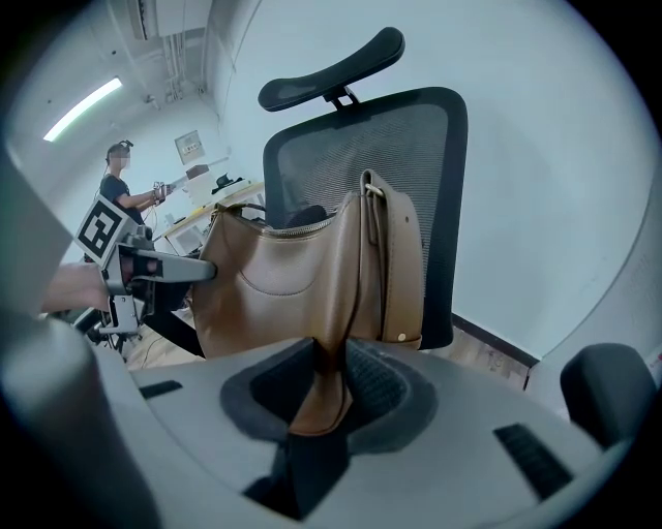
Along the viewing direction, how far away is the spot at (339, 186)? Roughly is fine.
~12 in
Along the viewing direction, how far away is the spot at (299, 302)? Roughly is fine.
~6 in
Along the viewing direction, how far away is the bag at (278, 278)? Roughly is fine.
~6 in
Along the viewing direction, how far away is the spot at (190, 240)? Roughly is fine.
~82 in
